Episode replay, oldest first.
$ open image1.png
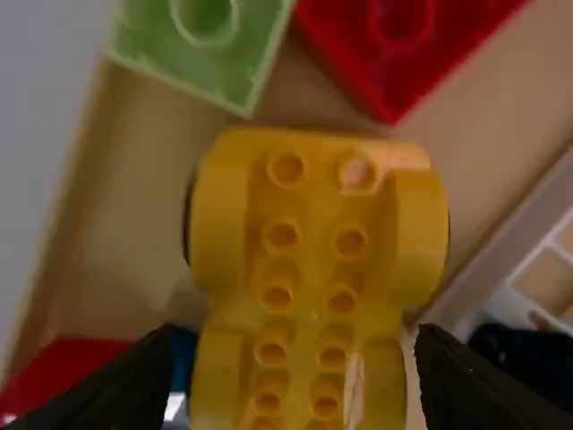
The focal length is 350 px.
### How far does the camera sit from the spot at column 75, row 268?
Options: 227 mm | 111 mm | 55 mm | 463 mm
111 mm

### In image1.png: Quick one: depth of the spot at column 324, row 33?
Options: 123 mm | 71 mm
71 mm

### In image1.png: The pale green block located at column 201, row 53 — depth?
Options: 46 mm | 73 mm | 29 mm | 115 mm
73 mm

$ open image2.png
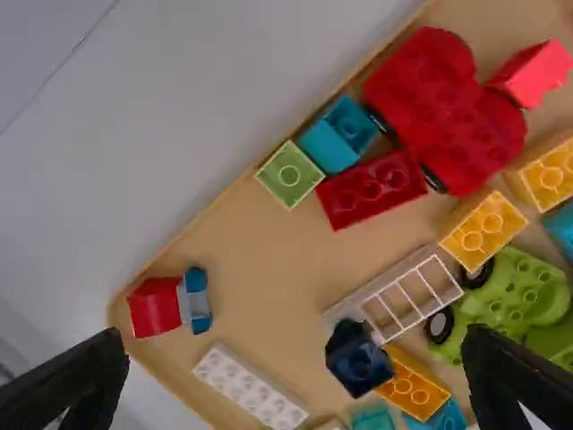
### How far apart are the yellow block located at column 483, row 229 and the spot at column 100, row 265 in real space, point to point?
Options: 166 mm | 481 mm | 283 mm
283 mm

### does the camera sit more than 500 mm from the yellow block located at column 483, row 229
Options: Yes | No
No

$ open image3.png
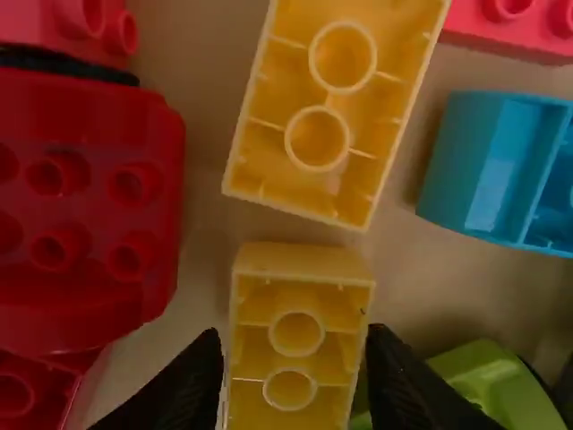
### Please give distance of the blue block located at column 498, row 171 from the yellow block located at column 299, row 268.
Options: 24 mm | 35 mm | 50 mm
50 mm

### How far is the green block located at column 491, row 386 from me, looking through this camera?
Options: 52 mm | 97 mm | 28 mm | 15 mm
97 mm

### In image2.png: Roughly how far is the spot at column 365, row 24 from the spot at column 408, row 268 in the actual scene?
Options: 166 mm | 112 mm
166 mm

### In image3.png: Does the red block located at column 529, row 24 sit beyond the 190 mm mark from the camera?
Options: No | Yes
No

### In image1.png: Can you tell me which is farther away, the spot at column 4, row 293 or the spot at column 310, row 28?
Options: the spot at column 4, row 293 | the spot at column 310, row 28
the spot at column 4, row 293

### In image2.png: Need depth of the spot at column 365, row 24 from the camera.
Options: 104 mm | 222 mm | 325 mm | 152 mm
222 mm

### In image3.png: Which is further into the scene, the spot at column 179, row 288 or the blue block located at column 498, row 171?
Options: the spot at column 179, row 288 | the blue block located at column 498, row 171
the spot at column 179, row 288

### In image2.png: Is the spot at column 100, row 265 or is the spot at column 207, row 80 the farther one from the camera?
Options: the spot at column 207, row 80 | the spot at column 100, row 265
the spot at column 100, row 265

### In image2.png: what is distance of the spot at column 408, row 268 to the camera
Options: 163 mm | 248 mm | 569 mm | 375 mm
248 mm

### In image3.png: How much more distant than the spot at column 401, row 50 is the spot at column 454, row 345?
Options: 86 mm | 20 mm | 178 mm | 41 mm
41 mm

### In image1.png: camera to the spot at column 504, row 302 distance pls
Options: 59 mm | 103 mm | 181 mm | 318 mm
103 mm

